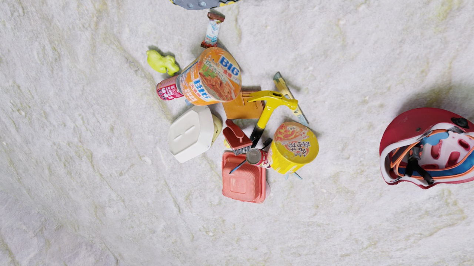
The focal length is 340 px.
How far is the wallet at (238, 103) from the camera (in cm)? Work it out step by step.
Opposite edges: (222, 104), (264, 104)
True size across the line of sight ≈ 12.4 cm
Size in pixels = 264 − 222 = 42 px
Distance = focal length × true size / size in pixels = 340 × 12.4 / 42 = 100.4 cm
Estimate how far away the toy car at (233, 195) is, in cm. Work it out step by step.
Opposite edges: (222, 190), (243, 195)
True size across the line of sight ≈ 8.2 cm
Size in pixels = √((243 − 222)² + (195 − 190)²) = 22 px
Distance = focal length × true size / size in pixels = 340 × 8.2 / 22 = 126.7 cm
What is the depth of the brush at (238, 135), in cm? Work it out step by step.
Opposite edges: (225, 121), (250, 149)
True size across the line of sight ≈ 11.6 cm
Size in pixels = √((250 − 225)² + (149 − 121)²) = 38 px
Distance = focal length × true size / size in pixels = 340 × 11.6 / 38 = 103.8 cm
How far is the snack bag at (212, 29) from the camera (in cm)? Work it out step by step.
Opposite edges: (217, 12), (206, 48)
True size across the line of sight ≈ 10.0 cm
Size in pixels = √((217 − 206)² + (48 − 12)²) = 38 px
Distance = focal length × true size / size in pixels = 340 × 10.0 / 38 = 89.5 cm
